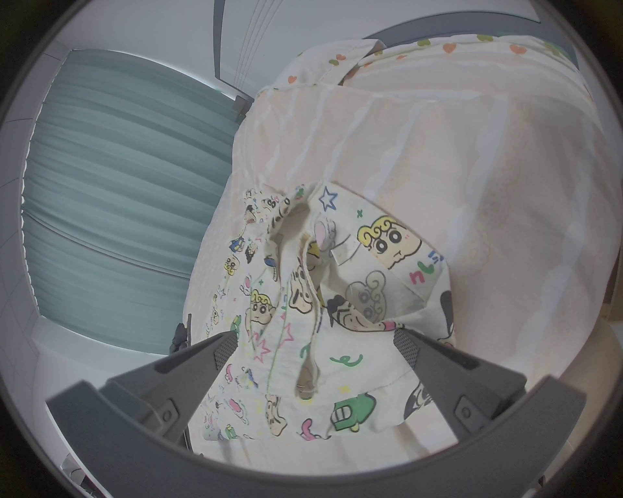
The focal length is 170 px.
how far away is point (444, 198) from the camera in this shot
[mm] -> Depth: 91 millimeters.
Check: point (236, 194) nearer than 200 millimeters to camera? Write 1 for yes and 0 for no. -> 0
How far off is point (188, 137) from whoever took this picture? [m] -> Close to 1.035 meters.
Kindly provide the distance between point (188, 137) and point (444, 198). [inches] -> I'd say 67.2 inches.
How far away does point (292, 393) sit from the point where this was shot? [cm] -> About 10.9 centimeters from the camera.
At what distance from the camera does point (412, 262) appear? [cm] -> It's roughly 9.8 centimeters from the lens.
